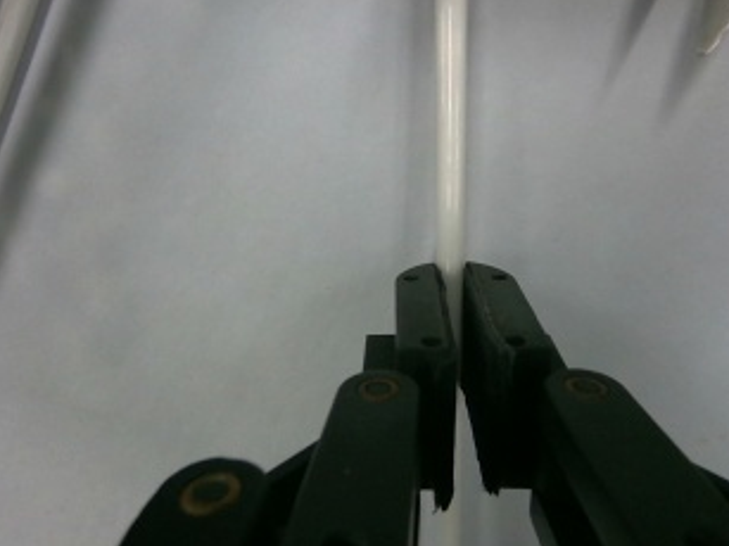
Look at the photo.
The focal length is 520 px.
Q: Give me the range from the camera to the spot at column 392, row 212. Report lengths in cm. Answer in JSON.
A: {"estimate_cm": 11.4}
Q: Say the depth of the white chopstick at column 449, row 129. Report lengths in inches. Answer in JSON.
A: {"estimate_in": 4.3}
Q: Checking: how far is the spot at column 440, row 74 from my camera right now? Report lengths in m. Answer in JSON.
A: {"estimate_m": 0.110}
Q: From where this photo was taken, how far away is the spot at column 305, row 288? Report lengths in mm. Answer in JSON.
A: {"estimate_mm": 117}
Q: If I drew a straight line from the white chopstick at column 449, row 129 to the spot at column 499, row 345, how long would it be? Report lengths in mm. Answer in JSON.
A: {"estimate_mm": 56}
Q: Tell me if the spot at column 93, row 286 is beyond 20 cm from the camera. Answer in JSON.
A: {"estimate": false}
